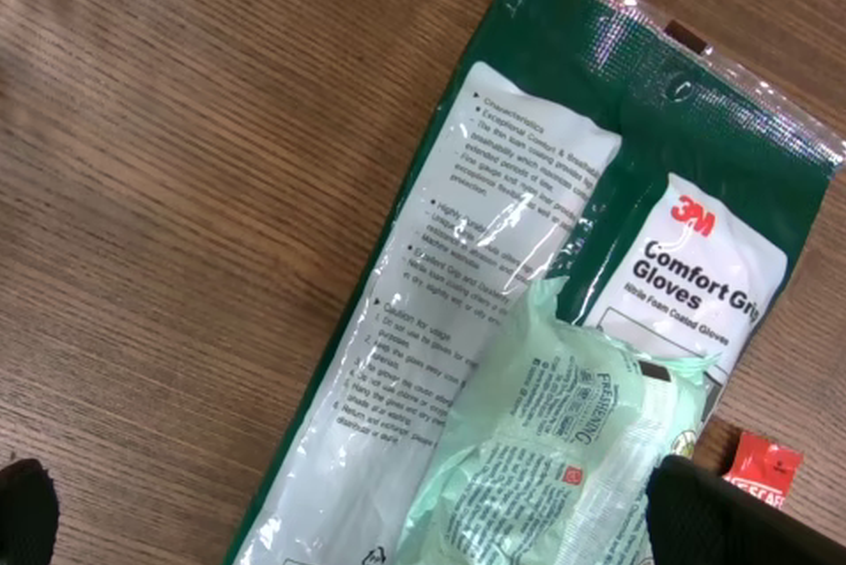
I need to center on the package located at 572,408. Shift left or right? right
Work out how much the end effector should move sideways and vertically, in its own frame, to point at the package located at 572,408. 5.8 centimeters right / 2.3 centimeters down
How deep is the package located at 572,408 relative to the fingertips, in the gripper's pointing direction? 5.1 centimeters
